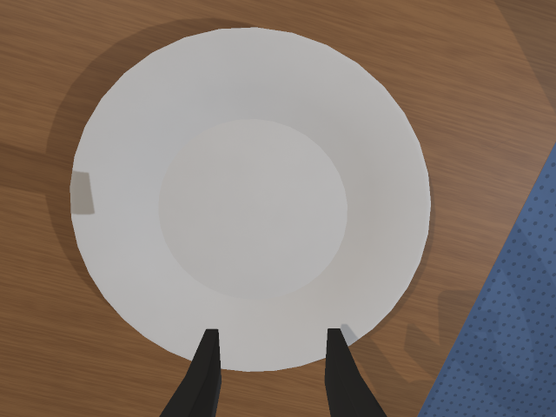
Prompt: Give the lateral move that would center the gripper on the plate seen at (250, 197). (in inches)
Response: left by 0.6 inches

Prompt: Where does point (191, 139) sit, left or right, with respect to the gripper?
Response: left

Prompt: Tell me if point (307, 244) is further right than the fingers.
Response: yep

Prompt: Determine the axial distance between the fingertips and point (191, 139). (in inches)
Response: 4.9 inches

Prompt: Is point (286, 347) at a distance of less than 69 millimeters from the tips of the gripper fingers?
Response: nope

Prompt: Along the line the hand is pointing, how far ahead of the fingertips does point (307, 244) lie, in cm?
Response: 12.1 centimeters

